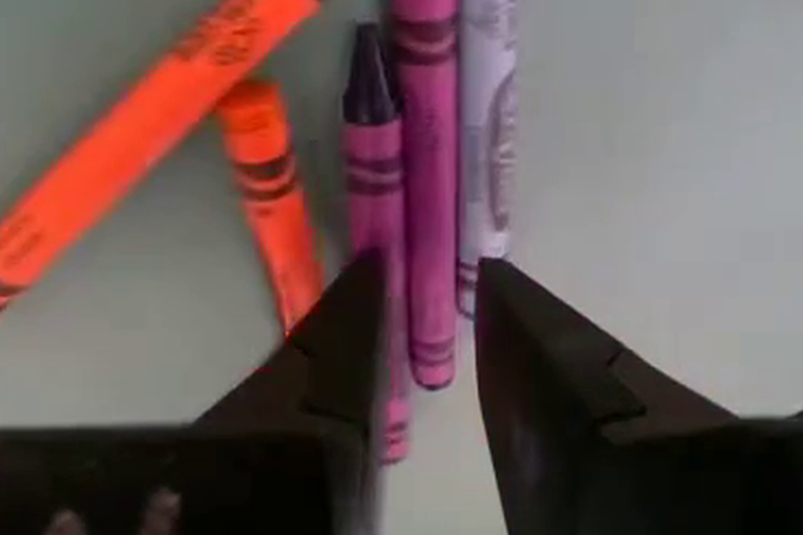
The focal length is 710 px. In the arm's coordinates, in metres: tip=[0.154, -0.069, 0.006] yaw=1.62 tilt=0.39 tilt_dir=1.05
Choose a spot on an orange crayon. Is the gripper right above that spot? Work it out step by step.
Orange crayon: at (184, 60)
Spot straight below the gripper: (410, 250)
Gap right in the image ~ -0.031 m
Gap up in the image ~ 0.037 m
Image right, in the arm's axes = (cos(yaw), sin(yaw)) = (cos(1.62), sin(1.62)) = (-0.049, 0.999)
Image up, in the arm's axes = (-sin(yaw), cos(yaw)) = (-0.999, -0.049)
Move = gap right * image right + gap up * image up = -0.031 * (-0.049, 0.999) + 0.037 * (-0.999, -0.049) = (-0.035, -0.033) m
New position = tip + move = (0.154, -0.069) + (-0.035, -0.033) = (0.119, -0.102) m
Length of the move = sqrt((-0.035)**2 + (-0.033)**2) = 0.048 m
Lined up (within 0.02 m)? 0.048 >= 0.02, so no
